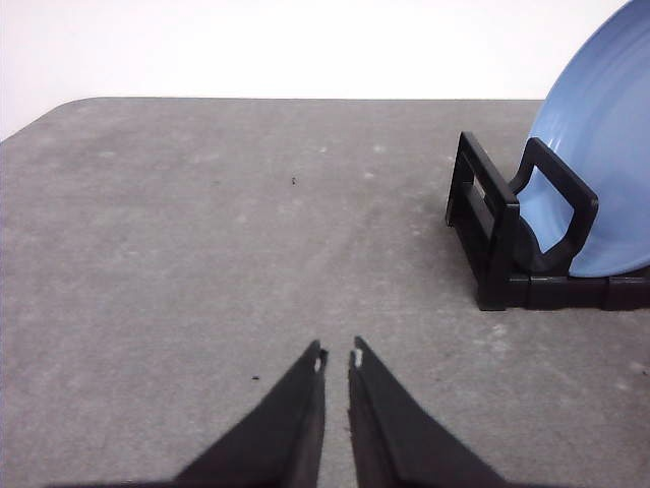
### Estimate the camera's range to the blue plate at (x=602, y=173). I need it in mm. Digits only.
332

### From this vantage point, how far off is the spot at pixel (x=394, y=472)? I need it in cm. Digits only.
7.0

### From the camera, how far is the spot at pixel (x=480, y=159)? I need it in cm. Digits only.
31.8

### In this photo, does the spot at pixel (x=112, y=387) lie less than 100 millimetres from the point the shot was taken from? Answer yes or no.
no

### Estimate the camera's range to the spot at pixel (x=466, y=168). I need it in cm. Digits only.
35.9

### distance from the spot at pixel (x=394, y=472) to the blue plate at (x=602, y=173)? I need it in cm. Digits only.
33.5

